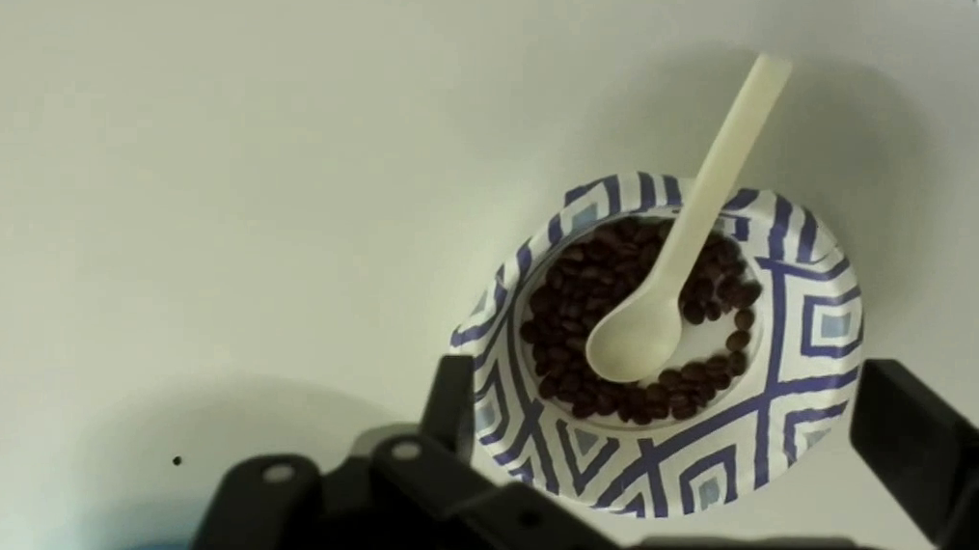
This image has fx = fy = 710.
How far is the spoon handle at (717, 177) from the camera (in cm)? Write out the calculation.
Real span: about 8.2 cm
Edge pixels: (658, 289), (781, 59)
Span in the image = sqrt((781 - 658)^2 + (289 - 59)^2) = 261 px
Depth = focal length * real span / span in the image = 710 * 8.2 / 261 = 22.3 cm
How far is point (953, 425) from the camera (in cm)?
12.6
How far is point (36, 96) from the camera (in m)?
0.246
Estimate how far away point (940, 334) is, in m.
0.295
